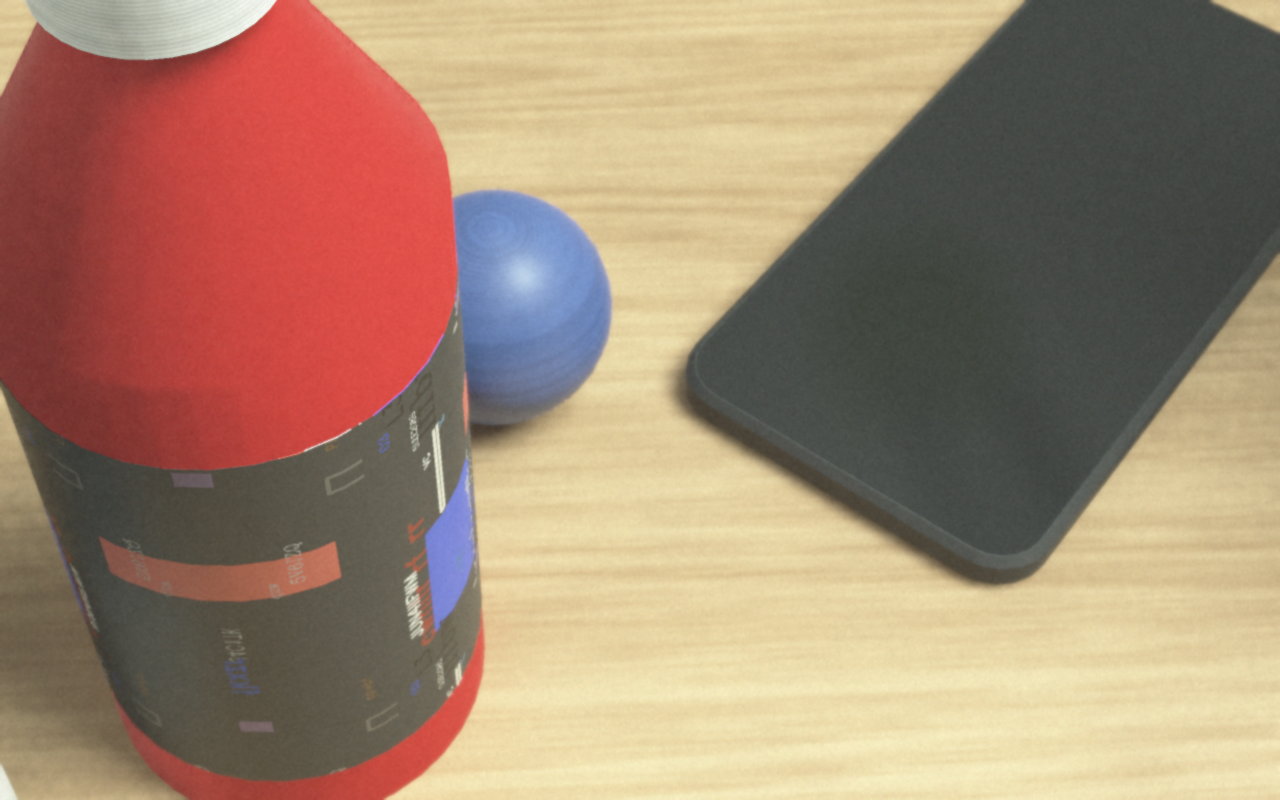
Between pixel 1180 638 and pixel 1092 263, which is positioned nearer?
pixel 1180 638

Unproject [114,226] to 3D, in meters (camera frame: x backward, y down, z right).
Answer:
(-0.237, -0.020, -0.060)

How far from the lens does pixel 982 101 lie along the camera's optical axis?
1.411ft

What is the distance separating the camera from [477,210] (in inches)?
14.25

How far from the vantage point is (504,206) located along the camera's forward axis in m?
0.363

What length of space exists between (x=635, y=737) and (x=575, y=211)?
12.1 centimetres

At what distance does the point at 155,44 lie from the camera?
0.224 m

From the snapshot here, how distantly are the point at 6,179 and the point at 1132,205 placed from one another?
0.796 feet

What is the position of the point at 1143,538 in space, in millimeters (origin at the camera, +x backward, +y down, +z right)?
(-373, 25, 91)

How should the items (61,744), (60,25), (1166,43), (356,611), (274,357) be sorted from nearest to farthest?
(60,25), (274,357), (356,611), (61,744), (1166,43)

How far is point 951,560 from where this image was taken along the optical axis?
0.365 meters

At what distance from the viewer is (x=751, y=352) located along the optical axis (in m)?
0.387

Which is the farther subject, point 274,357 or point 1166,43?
point 1166,43

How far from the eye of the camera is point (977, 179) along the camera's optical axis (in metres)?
0.416

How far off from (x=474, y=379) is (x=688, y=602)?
0.054 metres

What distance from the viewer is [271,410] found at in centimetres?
25.1

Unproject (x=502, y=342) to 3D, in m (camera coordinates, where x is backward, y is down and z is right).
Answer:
(-0.355, -0.010, -0.024)

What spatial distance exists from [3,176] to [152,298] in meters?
0.024

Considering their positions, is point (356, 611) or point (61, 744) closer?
point (356, 611)

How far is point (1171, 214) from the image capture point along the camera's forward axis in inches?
16.20

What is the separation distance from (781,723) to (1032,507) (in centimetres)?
6.1

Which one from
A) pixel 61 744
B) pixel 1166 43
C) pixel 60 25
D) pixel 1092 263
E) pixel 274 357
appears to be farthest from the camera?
pixel 1166 43
